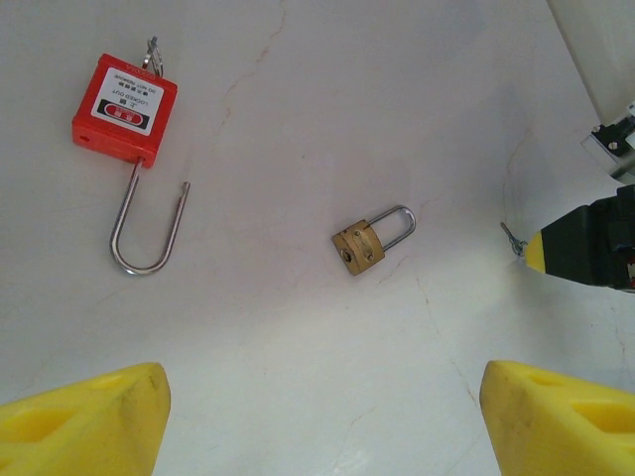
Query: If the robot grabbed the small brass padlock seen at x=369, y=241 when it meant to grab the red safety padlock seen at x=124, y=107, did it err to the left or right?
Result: right
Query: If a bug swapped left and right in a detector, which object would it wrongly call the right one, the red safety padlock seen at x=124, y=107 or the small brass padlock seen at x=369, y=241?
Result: the red safety padlock
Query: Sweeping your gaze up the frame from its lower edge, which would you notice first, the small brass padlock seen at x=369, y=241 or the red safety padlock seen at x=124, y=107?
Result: the small brass padlock
